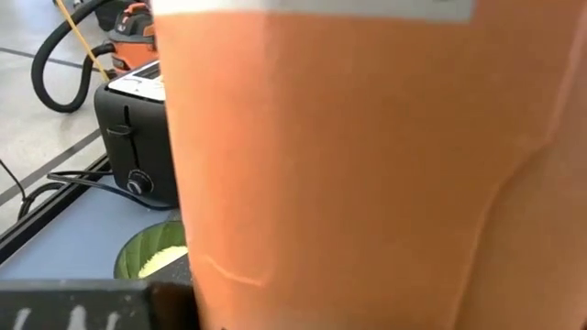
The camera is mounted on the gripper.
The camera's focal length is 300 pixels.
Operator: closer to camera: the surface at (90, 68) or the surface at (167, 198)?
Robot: Looks like the surface at (167, 198).
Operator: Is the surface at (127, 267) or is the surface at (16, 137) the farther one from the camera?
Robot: Looks like the surface at (16, 137).
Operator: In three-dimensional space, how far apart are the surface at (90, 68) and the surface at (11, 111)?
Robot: Straight line: 0.57 m.
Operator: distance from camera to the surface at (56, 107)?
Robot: Estimated at 1.96 m.
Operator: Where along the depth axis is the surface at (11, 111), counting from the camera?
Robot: 1.99 m.
